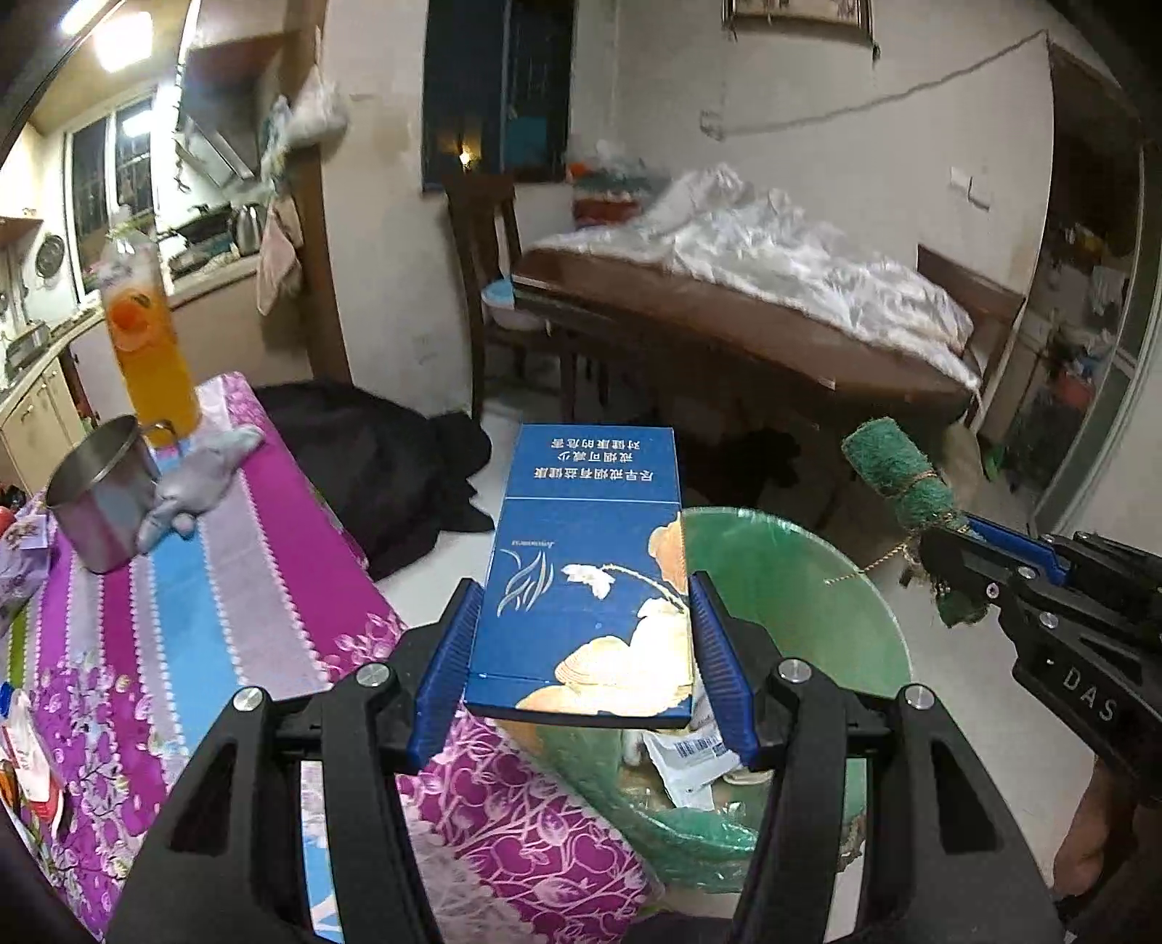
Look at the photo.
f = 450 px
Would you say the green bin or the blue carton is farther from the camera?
My answer is the green bin.

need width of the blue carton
Somewhere near 2.1in.

